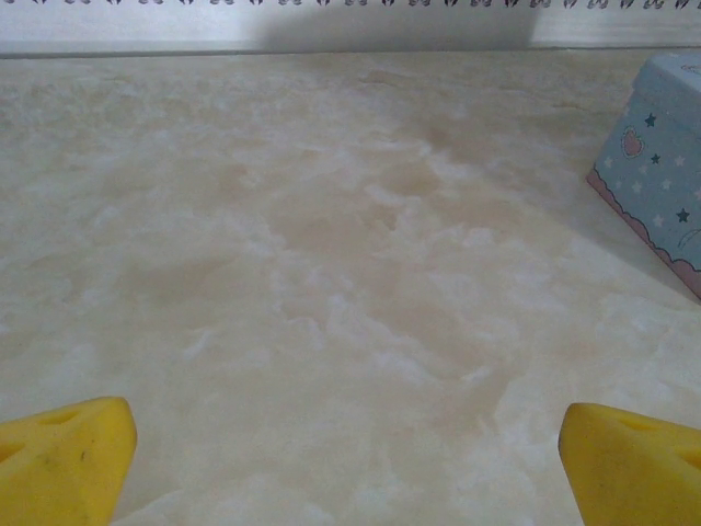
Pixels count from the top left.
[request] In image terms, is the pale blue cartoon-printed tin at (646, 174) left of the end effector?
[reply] Nope.
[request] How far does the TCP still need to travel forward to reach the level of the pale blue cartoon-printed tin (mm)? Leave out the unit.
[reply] 164
